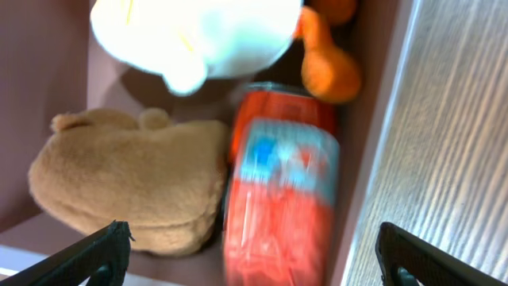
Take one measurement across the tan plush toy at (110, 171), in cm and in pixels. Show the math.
Physical size ≈ 9.6 cm
Opposite edges: (36, 156), (221, 195)
Size in the image = √((221 − 36)² + (195 − 156)²) = 189 px
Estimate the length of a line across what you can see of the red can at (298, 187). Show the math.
Physical size ≈ 5.1 cm
Opposite edges: (231, 182), (336, 191)
Size in the image = √((336 − 231)² + (191 − 182)²) = 105 px
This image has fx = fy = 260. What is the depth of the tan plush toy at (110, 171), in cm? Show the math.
Distance from the camera = focal length × physical size ÷ size in the image = 260 × 9.6 ÷ 189 = 13.2 cm
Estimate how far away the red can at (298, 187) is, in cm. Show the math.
Distance from the camera = focal length × physical size ÷ size in the image = 260 × 5.1 ÷ 105 = 12.6 cm
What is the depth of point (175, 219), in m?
0.13
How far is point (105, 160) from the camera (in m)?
0.13
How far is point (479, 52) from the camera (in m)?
0.17
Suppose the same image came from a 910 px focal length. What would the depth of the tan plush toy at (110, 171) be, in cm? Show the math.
Distance from the camera = focal length × physical size ÷ size in the image = 910 × 9.6 ÷ 189 = 46.2 cm
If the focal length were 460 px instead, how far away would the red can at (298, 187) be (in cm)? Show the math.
Distance from the camera = focal length × physical size ÷ size in the image = 460 × 5.1 ÷ 105 = 22.3 cm
